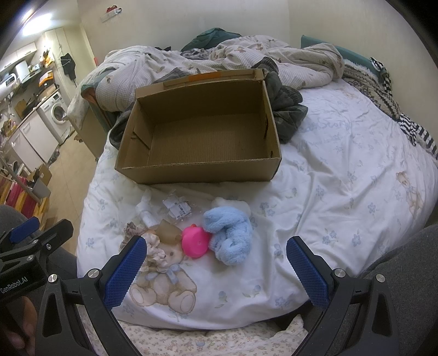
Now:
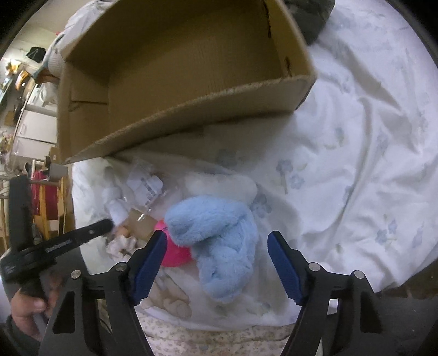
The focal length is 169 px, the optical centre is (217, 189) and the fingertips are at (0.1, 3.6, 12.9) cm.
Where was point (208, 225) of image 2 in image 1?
[231, 217]
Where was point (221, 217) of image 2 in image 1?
[237, 215]
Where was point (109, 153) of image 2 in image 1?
[145, 182]
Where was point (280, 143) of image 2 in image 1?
[262, 194]
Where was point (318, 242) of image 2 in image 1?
[285, 239]
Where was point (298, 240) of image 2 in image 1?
[273, 236]
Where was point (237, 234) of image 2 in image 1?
[244, 226]
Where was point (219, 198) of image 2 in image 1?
[235, 208]
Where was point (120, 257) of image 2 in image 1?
[149, 246]
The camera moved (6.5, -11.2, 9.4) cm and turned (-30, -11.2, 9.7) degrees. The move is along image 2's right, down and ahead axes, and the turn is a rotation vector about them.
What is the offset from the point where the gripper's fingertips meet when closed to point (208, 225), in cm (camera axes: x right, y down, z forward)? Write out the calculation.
Same point in image 1: (231, 217)
Lens distortion: small
Without the rotation = (231, 217) rotated by (30, 11.2, -9.7) degrees = (265, 119)
Shift in y = 119 - 225 = -106 px
Pixels from centre = 119 - 189 = -70 px
Depth = (focal length × move down - pixels from centre × move ahead) / shift = (169 × (-11.2) - (-70) × 9.4) / (-106) = (-1892.8 - (-658)) / (-106) = -1234.8 / (-106) = 11.6 cm
Right of the camera = (x - centre x) × depth / focal length = (208 - 217) × 11.6 / 169 = -0.6 cm
Down from the camera = (y - centre y) × depth / focal length = (225 - 189) × 11.6 / 169 = 2.5 cm
From the fingertips = (right, down, depth) - fingertips = (-0.6, 2.5, 11.6) - (0.1, 3.6, 12.9) = (-0.7, -1.1, -1.3) cm
Is that point where the fingertips would close? maybe
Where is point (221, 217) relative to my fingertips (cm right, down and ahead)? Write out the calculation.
Same point in image 1: (237, 215)
Lens distortion: small
Without the rotation = (237, 215) rotated by (30, 11.2, -9.7) degrees = (271, 115)
Shift in y = 115 - 217 = -102 px
Pixels from centre = 115 - 189 = -74 px
Depth = (focal length × move down - pixels from centre × move ahead) / shift = (169 × (-11.2) - (-74) × 9.4) / (-102) = (-1892.8 - (-695.6)) / (-102) = -1197.2 / (-102) = 11.7 cm
Right of the camera = (x - centre x) × depth / focal length = (221 - 217) × 11.7 / 169 = 0.3 cm
Down from the camera = (y - centre y) × depth / focal length = (217 - 189) × 11.7 / 169 = 1.9 cm
From the fingertips = (right, down, depth) - fingertips = (0.3, 1.9, 11.7) - (0.1, 3.6, 12.9) = (0.2, -1.7, -1.2) cm
Is that point where the fingertips would close? no
